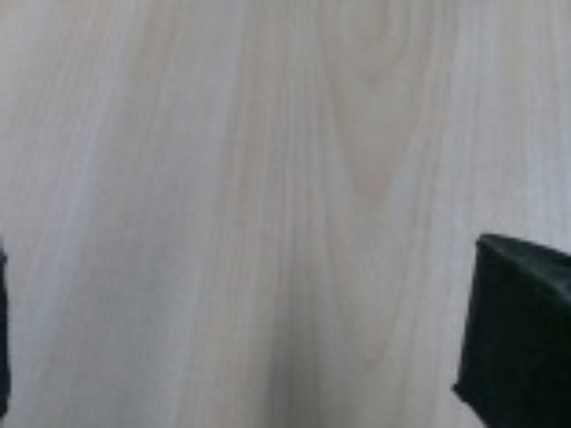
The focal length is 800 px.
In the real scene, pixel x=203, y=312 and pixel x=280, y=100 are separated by 6.5 cm, point to point.
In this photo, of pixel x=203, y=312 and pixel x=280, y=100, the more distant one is pixel x=280, y=100.
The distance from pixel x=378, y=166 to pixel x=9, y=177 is 9.3 cm.
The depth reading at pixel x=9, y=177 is 19.7 cm.
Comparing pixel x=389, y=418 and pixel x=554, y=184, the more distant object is pixel x=554, y=184.
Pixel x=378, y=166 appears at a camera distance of 20.3 cm.
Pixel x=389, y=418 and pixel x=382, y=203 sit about 5.4 cm from each other.
